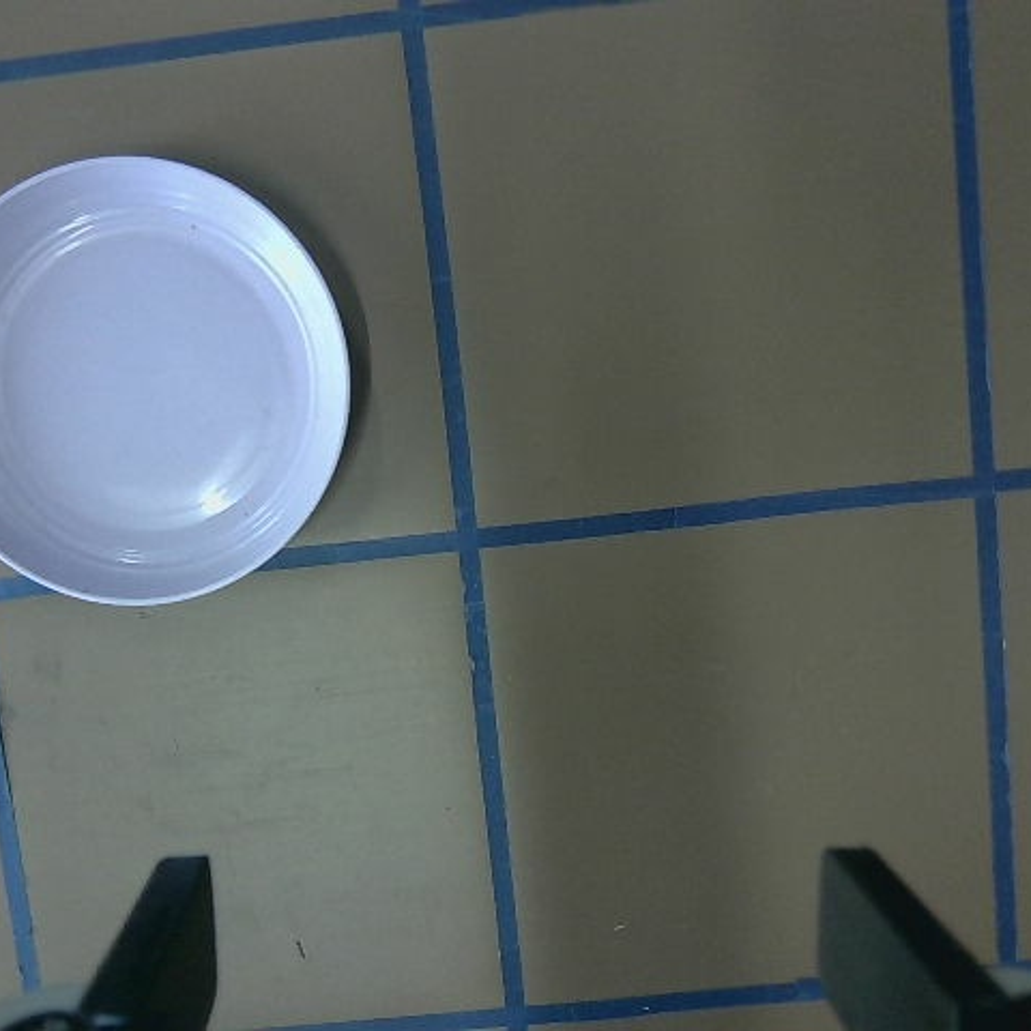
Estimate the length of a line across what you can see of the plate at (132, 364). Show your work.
Real size ≈ 20.1 cm
Edge pixels: (129, 157), (129, 604)
Size in the image = 604 - 157 = 447 px
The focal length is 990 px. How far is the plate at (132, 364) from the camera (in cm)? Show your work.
Distance = focal length * real size / size in the image = 990 * 20.1 / 447 = 44.5 cm
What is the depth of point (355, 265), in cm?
46.3
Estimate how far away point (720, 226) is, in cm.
45.6
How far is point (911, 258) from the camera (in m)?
0.455
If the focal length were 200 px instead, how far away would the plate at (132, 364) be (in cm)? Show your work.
Distance = focal length * real size / size in the image = 200 * 20.1 / 447 = 9.0 cm
